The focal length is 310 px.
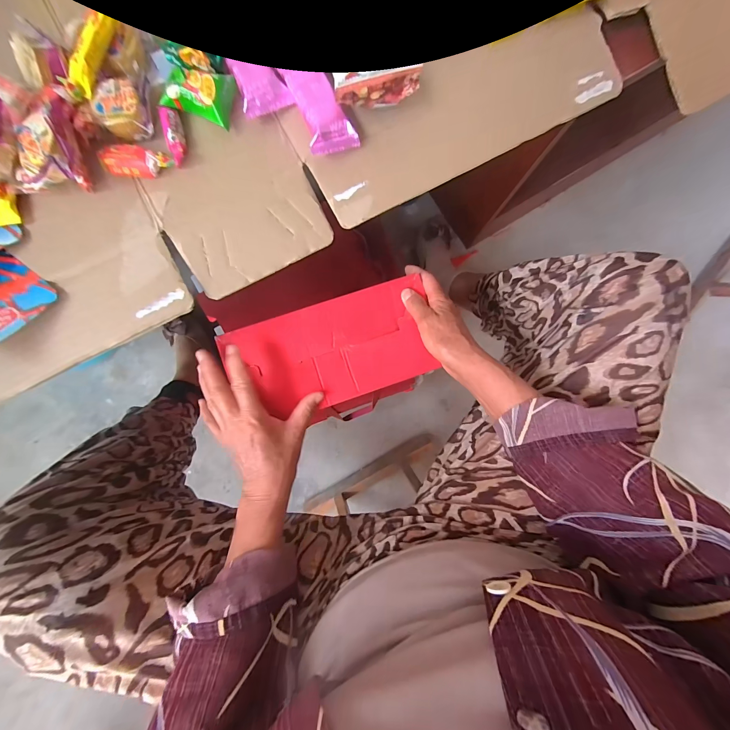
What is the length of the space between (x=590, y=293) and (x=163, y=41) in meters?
0.473

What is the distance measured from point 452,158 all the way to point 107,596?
20.77 inches

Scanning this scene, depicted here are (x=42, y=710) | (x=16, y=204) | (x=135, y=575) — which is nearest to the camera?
(x=16, y=204)

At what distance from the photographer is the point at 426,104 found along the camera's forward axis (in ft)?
0.995

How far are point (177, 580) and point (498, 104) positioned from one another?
1.887 feet

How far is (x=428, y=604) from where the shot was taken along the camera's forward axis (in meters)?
0.273

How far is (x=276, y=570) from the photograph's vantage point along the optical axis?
30.4 centimetres

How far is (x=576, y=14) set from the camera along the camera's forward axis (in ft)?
1.014

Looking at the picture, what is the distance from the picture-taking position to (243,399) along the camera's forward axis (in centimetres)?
32.8

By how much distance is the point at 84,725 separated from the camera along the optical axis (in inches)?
29.06

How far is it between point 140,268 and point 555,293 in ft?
1.492

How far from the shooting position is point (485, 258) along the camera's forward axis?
88.7 centimetres

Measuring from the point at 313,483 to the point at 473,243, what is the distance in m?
0.704

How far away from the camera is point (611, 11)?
31.0 cm

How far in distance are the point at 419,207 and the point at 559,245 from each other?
0.544 metres

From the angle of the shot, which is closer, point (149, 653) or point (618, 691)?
point (618, 691)

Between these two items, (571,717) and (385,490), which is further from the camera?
(385,490)

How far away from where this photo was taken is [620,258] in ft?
1.101

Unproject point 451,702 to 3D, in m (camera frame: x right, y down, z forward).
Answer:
(0.046, 0.178, 0.164)

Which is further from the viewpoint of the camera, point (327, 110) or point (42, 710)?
point (42, 710)

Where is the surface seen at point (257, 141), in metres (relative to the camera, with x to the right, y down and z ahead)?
(-0.101, -0.209, 0.290)

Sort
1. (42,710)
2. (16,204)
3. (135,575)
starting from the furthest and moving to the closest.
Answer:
1. (42,710)
2. (135,575)
3. (16,204)

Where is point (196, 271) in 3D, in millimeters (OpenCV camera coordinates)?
(-157, -88, 290)
